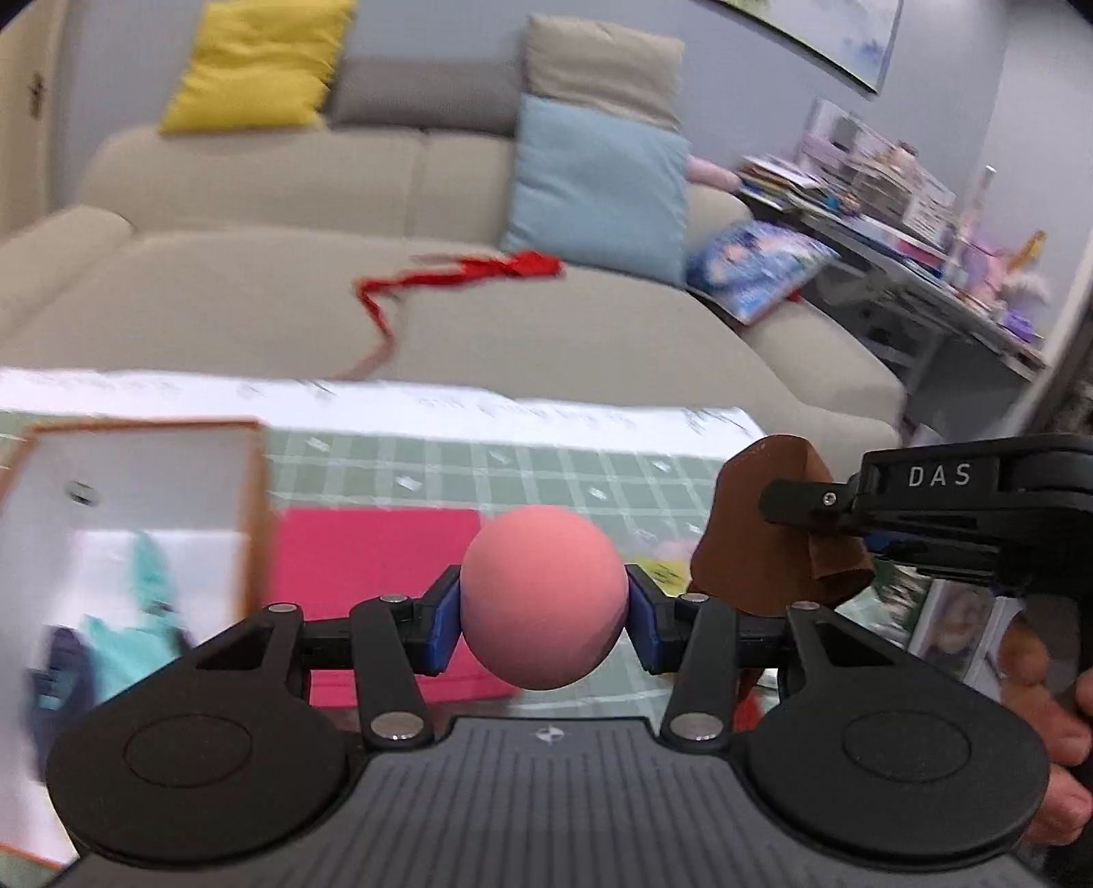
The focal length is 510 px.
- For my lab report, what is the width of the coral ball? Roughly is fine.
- 4 cm
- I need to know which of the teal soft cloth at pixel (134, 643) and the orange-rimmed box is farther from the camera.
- The orange-rimmed box
